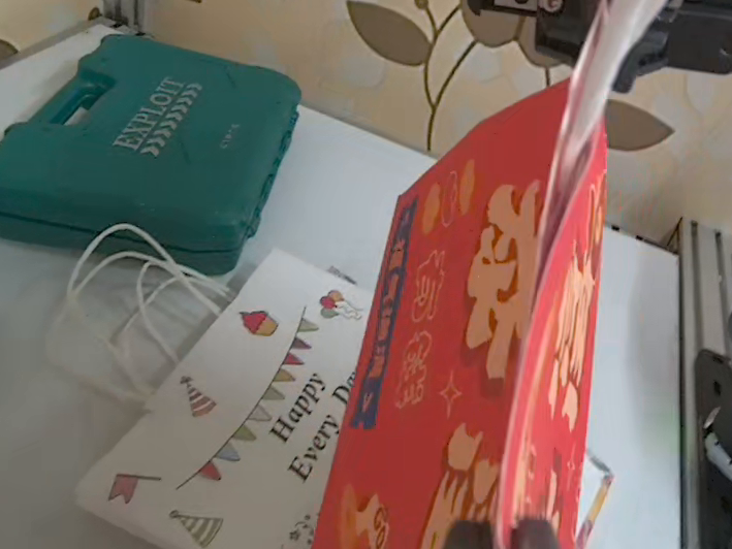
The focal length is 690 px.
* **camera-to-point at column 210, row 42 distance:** 88.7 cm
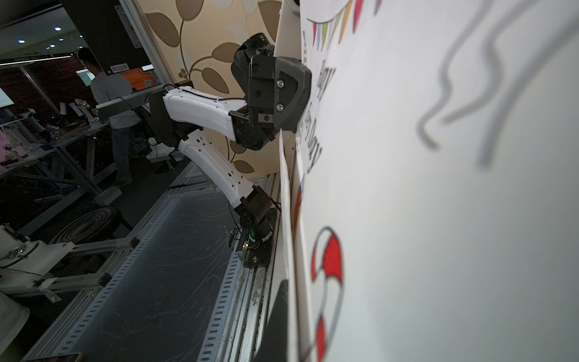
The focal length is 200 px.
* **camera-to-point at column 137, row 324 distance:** 48.3 cm
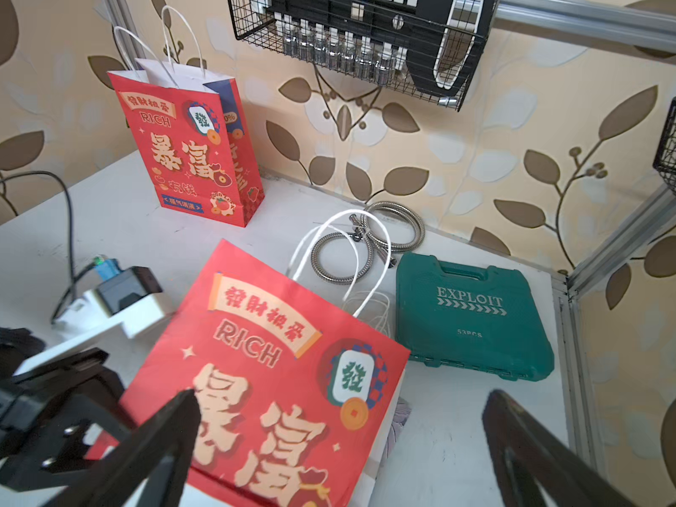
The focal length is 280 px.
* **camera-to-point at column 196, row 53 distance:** 63.4 cm
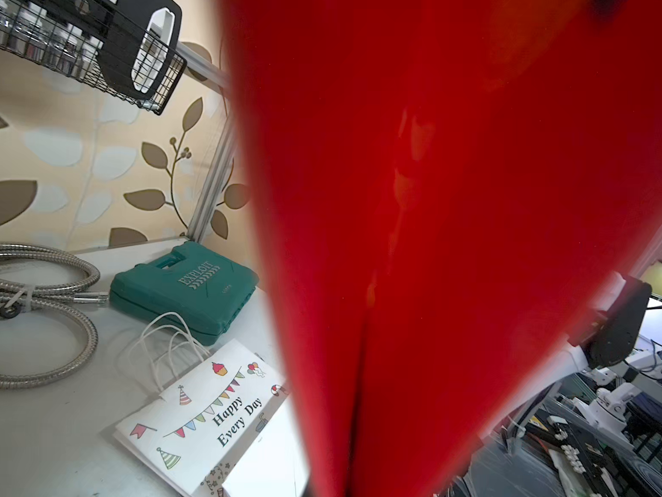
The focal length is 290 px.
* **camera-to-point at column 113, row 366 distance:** 42.1 cm
